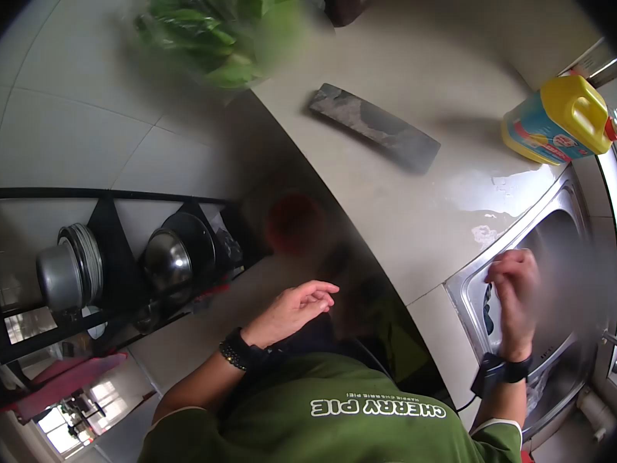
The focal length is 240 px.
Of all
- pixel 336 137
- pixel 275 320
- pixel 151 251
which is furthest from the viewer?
pixel 151 251

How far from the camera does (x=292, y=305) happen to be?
0.32 metres

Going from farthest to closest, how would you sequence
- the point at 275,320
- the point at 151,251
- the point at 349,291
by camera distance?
the point at 349,291, the point at 151,251, the point at 275,320

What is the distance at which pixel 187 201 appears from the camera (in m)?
0.87

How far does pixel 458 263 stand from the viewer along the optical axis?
1.066 feet

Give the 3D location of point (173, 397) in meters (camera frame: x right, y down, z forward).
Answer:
(-0.193, 0.235, 0.236)

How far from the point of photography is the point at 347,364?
33.5 centimetres

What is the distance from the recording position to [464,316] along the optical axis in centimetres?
32.9

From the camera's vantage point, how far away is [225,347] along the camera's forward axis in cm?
28.2

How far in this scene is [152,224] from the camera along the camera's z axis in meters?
0.91

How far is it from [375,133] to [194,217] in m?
0.76

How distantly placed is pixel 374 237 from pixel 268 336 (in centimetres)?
20.9

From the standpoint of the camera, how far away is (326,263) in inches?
44.77

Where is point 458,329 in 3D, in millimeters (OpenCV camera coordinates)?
(264, 167, 329)

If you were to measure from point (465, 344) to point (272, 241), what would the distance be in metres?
0.96

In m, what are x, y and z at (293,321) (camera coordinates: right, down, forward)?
(-0.020, 0.119, 0.298)

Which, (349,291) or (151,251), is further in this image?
(349,291)

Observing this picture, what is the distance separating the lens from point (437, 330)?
1.105 ft

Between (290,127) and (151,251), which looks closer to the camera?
(290,127)

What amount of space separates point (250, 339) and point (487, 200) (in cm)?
41.6

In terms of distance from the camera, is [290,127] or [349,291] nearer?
[290,127]

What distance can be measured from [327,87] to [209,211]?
3.294 ft

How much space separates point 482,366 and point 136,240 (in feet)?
4.26
